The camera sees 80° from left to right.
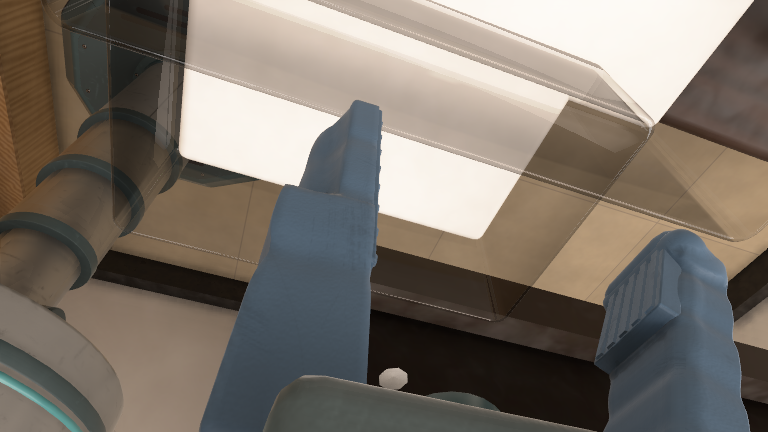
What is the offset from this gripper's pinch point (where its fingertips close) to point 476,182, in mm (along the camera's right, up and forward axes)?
(78, 5, 210)

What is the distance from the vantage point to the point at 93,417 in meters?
0.41

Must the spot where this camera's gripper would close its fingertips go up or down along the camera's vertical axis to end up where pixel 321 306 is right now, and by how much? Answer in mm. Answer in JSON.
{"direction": "down", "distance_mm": 35}

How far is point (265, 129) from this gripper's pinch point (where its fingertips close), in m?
0.21

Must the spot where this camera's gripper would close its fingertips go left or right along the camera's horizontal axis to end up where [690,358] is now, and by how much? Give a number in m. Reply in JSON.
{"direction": "right", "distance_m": 0.071}

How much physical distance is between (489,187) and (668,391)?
27.6cm

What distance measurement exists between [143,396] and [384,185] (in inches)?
48.10

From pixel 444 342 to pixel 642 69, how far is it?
0.34 meters

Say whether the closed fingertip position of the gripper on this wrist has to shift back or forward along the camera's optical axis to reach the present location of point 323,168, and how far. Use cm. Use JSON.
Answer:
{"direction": "back", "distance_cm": 3.4}

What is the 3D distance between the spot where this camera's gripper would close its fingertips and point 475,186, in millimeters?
226

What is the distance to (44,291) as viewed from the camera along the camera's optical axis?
0.52 metres

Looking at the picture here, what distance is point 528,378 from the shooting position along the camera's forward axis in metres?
0.52

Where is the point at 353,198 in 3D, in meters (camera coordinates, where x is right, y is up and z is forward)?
(-0.006, 0.004, 0.096)

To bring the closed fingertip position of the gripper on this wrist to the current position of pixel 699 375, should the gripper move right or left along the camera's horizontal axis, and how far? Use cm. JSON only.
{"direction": "right", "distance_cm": 7.0}

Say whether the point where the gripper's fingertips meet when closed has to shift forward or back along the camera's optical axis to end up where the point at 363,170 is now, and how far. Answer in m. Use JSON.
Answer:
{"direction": "back", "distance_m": 0.041}

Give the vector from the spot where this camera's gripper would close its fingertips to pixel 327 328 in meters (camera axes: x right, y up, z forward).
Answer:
(-0.004, -0.038, -0.081)

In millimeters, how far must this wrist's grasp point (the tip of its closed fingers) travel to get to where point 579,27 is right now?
210

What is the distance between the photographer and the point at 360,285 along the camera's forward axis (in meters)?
0.08

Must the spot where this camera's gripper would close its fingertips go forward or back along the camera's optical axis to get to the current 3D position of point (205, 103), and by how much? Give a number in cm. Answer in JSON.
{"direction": "forward", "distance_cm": 17.2}

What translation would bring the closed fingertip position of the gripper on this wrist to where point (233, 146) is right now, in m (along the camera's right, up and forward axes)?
(-0.109, 0.031, 0.193)
